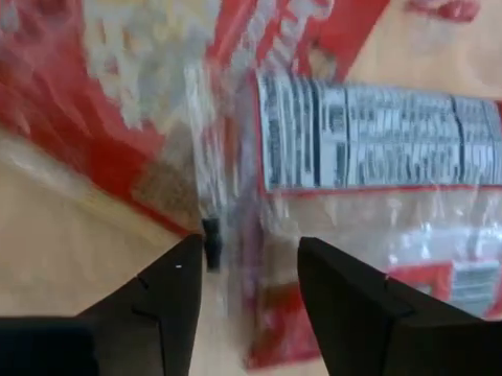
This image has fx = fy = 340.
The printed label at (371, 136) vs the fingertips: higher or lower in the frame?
In the frame, the printed label at (371, 136) appears higher than the fingertips.
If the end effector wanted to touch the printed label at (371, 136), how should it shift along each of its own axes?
You'd move 4.3 centimetres to the right, 3.2 centimetres up and 1.9 centimetres forward.
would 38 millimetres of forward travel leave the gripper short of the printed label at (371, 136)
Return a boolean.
False
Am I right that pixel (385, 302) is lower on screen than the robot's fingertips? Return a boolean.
True.
